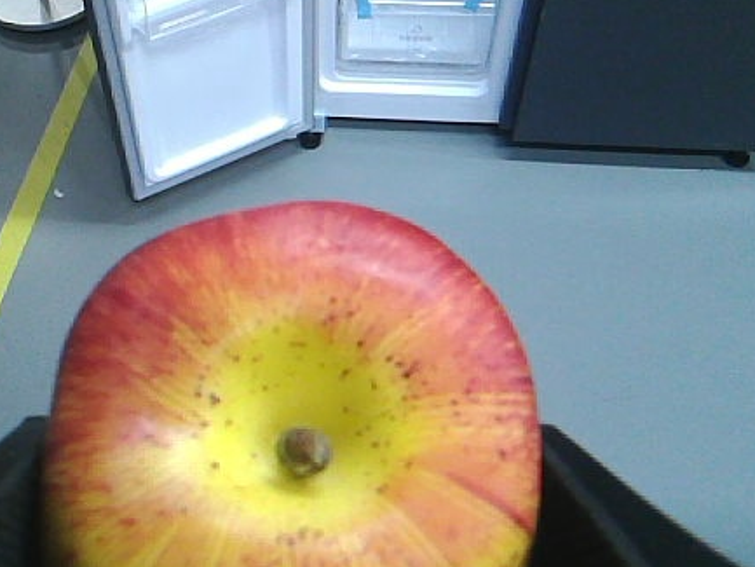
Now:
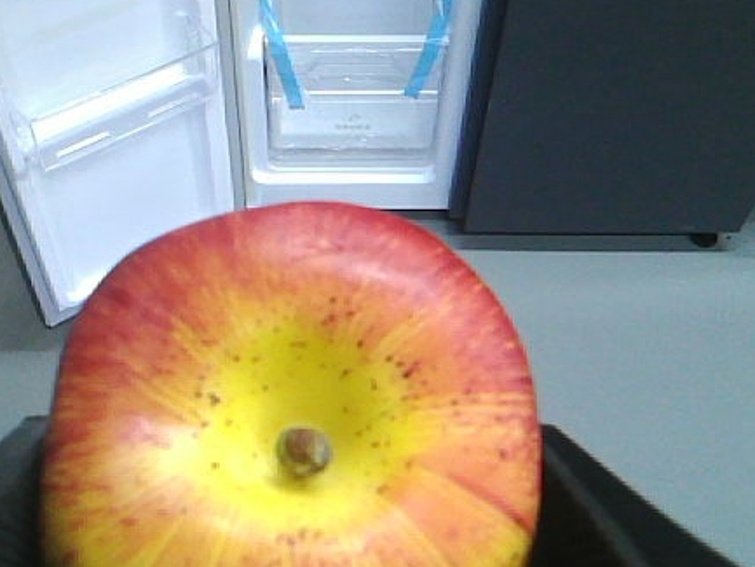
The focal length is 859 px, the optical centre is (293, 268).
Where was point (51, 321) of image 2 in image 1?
[139, 195]
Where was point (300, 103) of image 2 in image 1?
[368, 13]
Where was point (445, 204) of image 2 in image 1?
[496, 118]
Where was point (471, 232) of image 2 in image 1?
[519, 145]
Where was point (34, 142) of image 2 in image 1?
[144, 14]
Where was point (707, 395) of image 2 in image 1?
[727, 287]
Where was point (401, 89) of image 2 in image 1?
[462, 2]
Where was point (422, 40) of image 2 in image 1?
out of view
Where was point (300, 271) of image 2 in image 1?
moved
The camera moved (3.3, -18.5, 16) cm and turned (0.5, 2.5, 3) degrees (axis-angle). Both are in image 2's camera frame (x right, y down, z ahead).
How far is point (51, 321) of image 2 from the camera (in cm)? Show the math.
Same point in image 1: (139, 195)
Lens distortion: small
Without the rotation = (139, 195) rotated by (-0.5, -2.5, -3) degrees = (97, 211)
Shift in y = 211 - 321 = -110 px
Pixels from centre = 211 - 268 = -57 px
Depth = (focal length × move down - pixels from centre × move ahead) / shift = (859 × (-18.5) - (-57) × 16) / (-110) = (-15891.5 - (-912)) / (-110) = -14979.5 / (-110) = 136.2 cm
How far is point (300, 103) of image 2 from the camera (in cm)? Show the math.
Same point in image 1: (368, 13)
Lens distortion: small
Without the rotation = (368, 13) rotated by (-0.5, -2.5, -3) degrees = (317, 19)
Shift in y = 19 - 103 = -84 px
Pixels from centre = 19 - 268 = -249 px
Depth = (focal length × move down - pixels from centre × move ahead) / shift = (859 × (-18.5) - (-249) × 16) / (-84) = (-15891.5 - (-3984)) / (-84) = -11907.5 / (-84) = 141.8 cm
